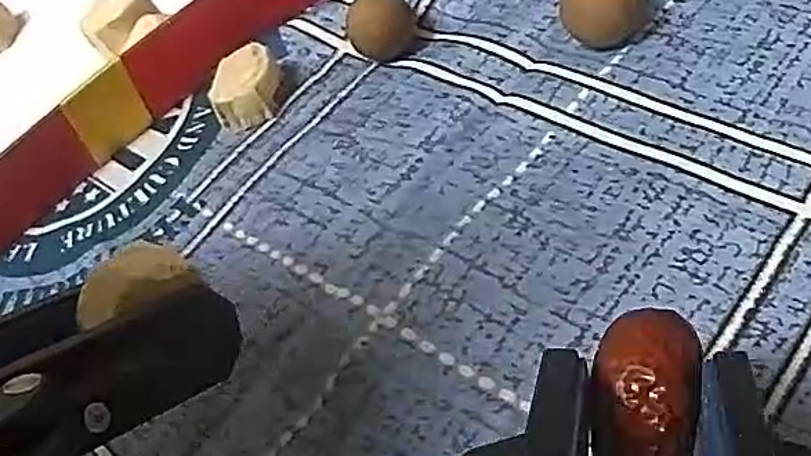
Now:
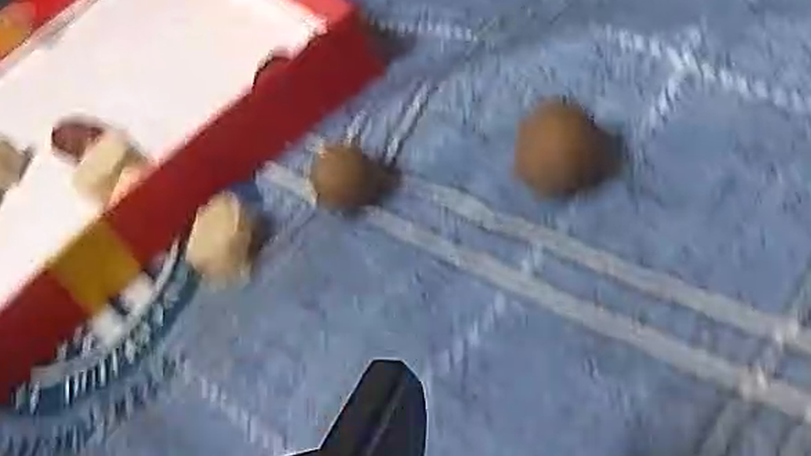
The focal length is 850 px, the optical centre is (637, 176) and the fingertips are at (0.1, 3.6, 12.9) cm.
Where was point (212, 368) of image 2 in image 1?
[236, 207]
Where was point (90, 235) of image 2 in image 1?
[101, 82]
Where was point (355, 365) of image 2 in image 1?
[399, 201]
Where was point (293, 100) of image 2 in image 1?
out of view
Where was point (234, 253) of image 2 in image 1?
[261, 95]
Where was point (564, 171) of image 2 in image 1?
[610, 21]
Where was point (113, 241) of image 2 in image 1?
[126, 88]
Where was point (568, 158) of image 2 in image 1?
[617, 9]
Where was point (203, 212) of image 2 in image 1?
[224, 62]
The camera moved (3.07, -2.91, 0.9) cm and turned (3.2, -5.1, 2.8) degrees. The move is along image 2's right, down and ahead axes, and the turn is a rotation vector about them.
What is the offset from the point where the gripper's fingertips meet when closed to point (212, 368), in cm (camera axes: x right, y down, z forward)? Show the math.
Match in image 1: (236, 207)
Lens distortion: too large to triangulate
Depth by eye ≈ 21.6 cm
Right of the camera ≈ -12.1 cm
Down from the camera ≈ 5.5 cm
Offset = (right, down, depth) - fingertips = (-12.1, 5.5, 21.6) - (0.1, 3.6, 12.9) = (-12.2, 1.9, 8.7) cm
Would the fingertips close on that exact spot? no
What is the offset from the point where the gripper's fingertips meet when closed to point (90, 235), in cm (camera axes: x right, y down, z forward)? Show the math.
Match in image 1: (101, 82)
Lens distortion: too large to triangulate
Depth by eye ≈ 23.3 cm
Right of the camera ≈ -17.7 cm
Down from the camera ≈ 1.9 cm
Offset = (right, down, depth) - fingertips = (-17.7, 1.9, 23.3) - (0.1, 3.6, 12.9) = (-17.8, -1.7, 10.4) cm
Would the fingertips close on that exact spot? no
